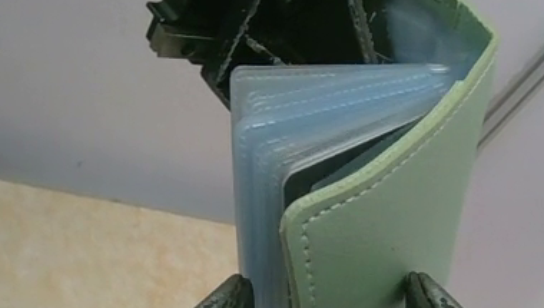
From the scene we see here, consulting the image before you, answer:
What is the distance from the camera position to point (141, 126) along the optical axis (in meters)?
0.761

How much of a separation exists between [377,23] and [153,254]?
58.5cm

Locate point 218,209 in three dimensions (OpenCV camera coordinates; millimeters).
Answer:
(-74, 80, 894)

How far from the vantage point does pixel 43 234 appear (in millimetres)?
657

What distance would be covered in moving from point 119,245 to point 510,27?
579 mm

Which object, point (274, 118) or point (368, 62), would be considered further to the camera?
point (368, 62)

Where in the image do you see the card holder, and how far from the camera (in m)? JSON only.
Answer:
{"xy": [360, 241], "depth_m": 0.132}

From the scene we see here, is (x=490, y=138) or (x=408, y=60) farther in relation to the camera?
(x=490, y=138)

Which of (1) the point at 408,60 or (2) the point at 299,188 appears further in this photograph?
(1) the point at 408,60

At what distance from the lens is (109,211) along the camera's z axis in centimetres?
73.4

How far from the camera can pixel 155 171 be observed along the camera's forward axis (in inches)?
31.92

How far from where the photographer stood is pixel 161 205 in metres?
0.854

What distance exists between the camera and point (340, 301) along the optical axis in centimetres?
13.4

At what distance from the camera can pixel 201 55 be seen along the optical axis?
0.214 metres

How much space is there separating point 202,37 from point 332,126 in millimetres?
86

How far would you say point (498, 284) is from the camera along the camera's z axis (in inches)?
33.69

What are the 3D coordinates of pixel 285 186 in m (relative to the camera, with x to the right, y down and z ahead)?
(0.003, 0.007, 0.133)

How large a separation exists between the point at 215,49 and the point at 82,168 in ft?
1.997
